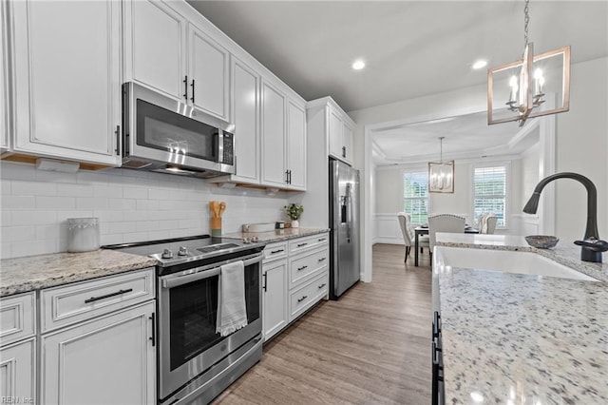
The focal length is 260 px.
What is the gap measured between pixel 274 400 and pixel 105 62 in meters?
2.17

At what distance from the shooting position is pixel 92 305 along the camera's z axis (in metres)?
1.08

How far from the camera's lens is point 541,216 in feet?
10.3

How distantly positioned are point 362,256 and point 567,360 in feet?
11.9

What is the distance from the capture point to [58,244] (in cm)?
144

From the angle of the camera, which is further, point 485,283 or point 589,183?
point 589,183

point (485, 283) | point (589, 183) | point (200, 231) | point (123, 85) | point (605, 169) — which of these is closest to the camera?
point (485, 283)

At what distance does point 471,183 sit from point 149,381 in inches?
307

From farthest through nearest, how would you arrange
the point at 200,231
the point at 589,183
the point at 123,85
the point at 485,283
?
the point at 200,231 → the point at 123,85 → the point at 589,183 → the point at 485,283

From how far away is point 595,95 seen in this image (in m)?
2.76

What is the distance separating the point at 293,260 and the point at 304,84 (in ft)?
7.42

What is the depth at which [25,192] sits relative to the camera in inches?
52.9

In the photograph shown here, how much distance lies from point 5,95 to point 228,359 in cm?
176

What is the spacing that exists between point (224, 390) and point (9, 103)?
188 cm

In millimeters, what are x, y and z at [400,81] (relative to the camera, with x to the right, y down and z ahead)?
(1196, -1502, 3188)

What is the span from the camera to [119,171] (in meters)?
1.71

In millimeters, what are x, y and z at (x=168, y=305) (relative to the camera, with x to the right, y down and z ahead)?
(-701, 533, 1330)

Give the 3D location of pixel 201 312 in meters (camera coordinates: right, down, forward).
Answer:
(-0.60, 0.65, 1.52)

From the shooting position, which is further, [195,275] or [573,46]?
[573,46]

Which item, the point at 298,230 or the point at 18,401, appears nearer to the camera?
the point at 18,401

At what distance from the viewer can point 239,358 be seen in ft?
5.72

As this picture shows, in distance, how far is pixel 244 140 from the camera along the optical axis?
2324 mm

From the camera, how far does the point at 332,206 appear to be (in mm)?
3229
